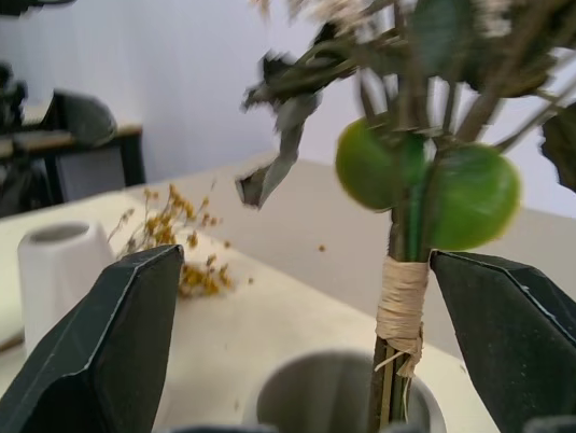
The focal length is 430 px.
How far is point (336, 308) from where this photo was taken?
43.1 centimetres

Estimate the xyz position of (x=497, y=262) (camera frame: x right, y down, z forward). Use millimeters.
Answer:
(43, 9, 87)

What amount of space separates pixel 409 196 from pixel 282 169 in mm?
55

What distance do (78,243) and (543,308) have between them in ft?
0.73

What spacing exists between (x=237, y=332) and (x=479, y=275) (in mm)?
330

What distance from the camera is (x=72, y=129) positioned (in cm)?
23.1

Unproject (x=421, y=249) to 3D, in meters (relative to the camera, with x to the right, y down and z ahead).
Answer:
(0.033, 0.008, 0.106)

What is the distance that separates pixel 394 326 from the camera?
10.7 centimetres

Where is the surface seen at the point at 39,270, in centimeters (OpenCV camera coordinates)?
(-13.6, 3.0, 22.6)

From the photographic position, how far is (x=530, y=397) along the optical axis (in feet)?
0.23

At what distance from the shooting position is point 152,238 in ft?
1.41

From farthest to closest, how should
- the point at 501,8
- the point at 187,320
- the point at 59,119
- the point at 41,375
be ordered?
the point at 187,320 > the point at 59,119 > the point at 501,8 > the point at 41,375

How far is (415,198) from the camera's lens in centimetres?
10.6

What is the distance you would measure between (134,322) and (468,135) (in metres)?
0.09

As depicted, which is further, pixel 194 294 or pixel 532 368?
pixel 194 294

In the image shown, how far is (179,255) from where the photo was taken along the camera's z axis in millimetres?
103

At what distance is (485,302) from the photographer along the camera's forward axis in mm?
84

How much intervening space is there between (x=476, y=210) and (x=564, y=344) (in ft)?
0.13

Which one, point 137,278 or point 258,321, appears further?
point 258,321

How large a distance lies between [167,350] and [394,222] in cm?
6.3

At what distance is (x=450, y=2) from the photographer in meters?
0.10

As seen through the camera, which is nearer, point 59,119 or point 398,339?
point 398,339

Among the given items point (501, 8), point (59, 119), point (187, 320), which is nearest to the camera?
point (501, 8)
